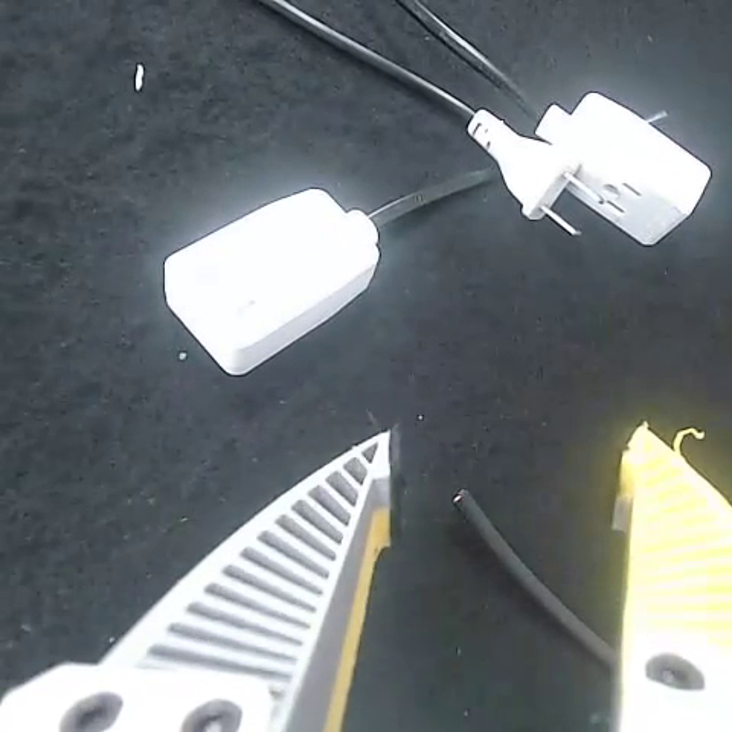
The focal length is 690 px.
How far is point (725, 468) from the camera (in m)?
0.214
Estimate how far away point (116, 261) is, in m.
0.182
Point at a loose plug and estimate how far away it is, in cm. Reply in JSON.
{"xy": [520, 162], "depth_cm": 21.9}
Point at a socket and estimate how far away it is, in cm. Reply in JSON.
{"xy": [273, 279], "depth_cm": 17.3}
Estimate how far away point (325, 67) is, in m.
0.229
